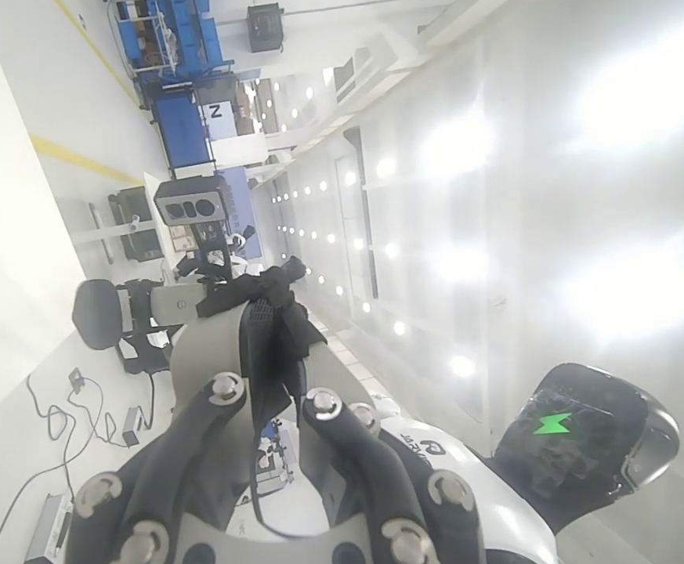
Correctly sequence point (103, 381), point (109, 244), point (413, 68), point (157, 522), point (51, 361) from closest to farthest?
1. point (157, 522)
2. point (51, 361)
3. point (103, 381)
4. point (109, 244)
5. point (413, 68)

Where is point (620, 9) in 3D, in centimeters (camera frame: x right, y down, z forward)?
(240.0, -240.1, 386.2)

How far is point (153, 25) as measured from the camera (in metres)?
4.921

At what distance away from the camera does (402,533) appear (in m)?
0.060

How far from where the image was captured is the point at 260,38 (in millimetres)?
5172

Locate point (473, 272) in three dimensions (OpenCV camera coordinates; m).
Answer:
(1.715, -0.090, 5.195)

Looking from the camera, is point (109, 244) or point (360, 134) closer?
point (109, 244)

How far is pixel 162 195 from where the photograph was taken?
1.030 feet

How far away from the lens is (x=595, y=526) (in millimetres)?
4267

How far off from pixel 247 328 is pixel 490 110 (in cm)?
555.7

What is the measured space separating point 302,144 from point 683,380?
670.4 centimetres

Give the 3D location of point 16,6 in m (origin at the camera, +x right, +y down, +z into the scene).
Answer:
(-2.117, -1.780, 2.099)

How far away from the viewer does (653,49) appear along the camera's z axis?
365.6 cm

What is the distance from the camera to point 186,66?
17.170 feet

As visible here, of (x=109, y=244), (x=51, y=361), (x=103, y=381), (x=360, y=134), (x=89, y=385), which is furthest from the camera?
(x=360, y=134)

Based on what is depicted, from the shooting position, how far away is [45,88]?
7.275 feet

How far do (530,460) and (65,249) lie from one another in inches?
37.05

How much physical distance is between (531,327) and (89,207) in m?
4.766

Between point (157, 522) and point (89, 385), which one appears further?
point (89, 385)

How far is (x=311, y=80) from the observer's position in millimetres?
7134

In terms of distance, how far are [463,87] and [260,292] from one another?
19.450 ft

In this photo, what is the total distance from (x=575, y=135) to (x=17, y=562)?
527.1cm

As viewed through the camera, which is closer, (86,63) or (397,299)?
(86,63)
